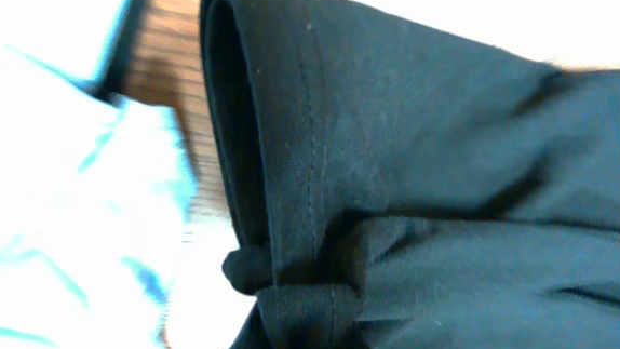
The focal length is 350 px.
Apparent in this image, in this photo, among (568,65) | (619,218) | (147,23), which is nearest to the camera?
(147,23)

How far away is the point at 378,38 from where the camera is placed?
0.154m

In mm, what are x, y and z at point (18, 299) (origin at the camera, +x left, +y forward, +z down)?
(141, 166, 61)

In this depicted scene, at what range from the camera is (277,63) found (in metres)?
0.114

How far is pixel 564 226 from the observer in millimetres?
203

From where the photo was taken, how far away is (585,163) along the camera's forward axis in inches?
7.68

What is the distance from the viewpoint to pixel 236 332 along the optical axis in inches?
8.54

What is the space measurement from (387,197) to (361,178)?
0.022 m

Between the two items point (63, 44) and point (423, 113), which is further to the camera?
point (423, 113)

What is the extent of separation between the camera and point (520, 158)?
0.189m

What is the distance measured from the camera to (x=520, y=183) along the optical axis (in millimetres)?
194

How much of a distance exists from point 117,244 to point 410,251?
0.147 metres

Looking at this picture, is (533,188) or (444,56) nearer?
(444,56)

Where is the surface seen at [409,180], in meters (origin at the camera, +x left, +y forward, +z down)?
(-0.051, 0.181, 0.003)

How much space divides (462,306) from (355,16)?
170 millimetres

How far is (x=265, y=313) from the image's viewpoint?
0.068m

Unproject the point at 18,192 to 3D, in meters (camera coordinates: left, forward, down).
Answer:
(0.129, 0.152, 0.008)

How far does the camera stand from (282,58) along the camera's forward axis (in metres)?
0.115

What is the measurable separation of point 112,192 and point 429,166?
0.511 ft

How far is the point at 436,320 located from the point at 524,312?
0.059 metres

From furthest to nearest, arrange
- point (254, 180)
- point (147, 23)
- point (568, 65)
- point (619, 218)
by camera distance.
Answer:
point (619, 218), point (568, 65), point (147, 23), point (254, 180)

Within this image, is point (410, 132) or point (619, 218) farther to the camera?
point (619, 218)

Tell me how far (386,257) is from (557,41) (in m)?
0.140
